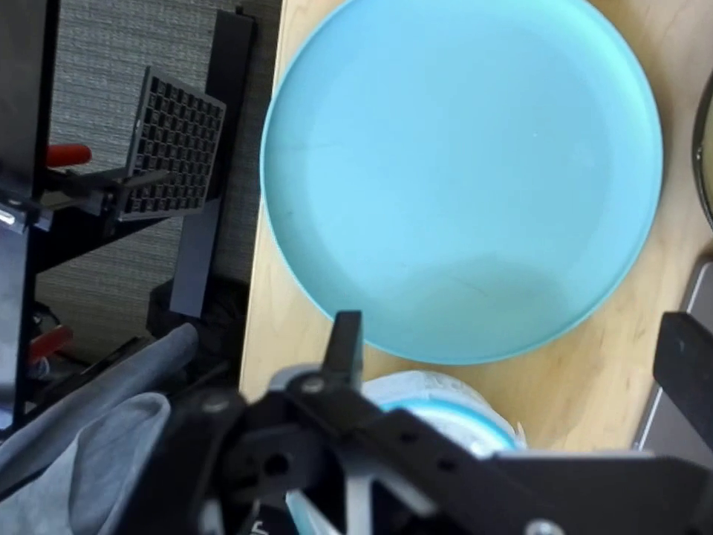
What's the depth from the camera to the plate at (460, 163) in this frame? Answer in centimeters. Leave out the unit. 37.2
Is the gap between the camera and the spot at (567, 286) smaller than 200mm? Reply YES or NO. NO.
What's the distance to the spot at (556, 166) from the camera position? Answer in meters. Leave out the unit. 0.365
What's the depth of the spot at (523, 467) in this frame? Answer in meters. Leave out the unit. 0.089
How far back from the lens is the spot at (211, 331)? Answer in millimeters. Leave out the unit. 1157
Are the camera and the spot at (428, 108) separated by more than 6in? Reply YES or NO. YES.
